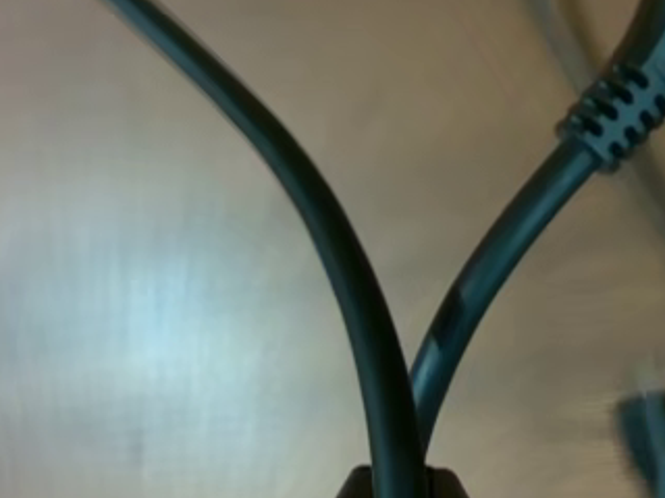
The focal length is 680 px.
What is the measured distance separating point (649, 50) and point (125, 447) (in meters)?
0.304

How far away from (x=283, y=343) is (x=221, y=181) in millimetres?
79

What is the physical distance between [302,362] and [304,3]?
159mm

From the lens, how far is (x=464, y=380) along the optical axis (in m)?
0.266

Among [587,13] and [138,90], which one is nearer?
[587,13]

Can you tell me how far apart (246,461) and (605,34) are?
0.766 feet

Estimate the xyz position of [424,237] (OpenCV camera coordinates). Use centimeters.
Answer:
(3.9, -0.5, 27.5)

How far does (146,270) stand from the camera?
0.329 metres

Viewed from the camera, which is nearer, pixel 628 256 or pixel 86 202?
pixel 628 256

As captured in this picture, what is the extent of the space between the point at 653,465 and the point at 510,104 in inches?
5.84

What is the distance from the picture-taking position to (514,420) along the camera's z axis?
0.842 ft

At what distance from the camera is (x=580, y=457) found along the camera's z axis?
0.806ft

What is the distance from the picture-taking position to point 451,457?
0.266 meters

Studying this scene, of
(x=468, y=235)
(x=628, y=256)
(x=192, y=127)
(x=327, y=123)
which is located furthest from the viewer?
(x=192, y=127)

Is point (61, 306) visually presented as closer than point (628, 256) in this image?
No

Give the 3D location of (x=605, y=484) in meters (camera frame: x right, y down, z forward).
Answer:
(0.103, 0.089, 0.242)

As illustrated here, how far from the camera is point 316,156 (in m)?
0.297

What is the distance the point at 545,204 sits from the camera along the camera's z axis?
9.3 cm

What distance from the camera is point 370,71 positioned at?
0.946 ft

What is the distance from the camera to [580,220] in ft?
0.821

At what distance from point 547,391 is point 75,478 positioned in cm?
23.0

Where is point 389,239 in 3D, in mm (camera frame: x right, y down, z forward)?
(25, -4, 281)

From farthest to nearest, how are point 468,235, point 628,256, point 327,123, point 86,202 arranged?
point 86,202, point 327,123, point 468,235, point 628,256
